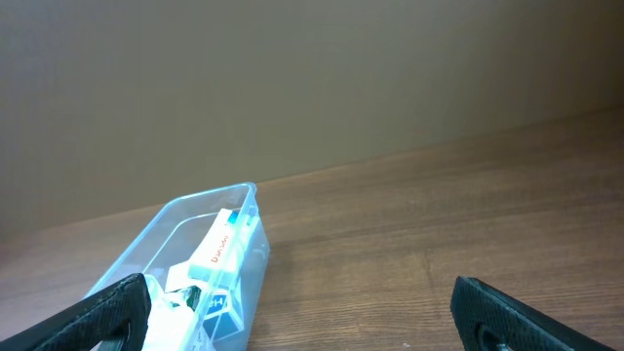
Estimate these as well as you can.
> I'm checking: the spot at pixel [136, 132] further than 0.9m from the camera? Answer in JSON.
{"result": false}
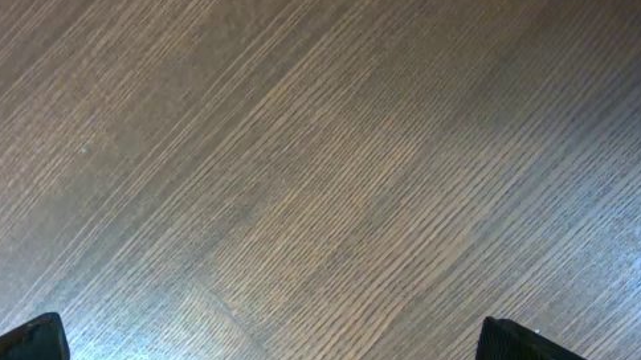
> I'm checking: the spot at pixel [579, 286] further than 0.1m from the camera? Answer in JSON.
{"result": true}
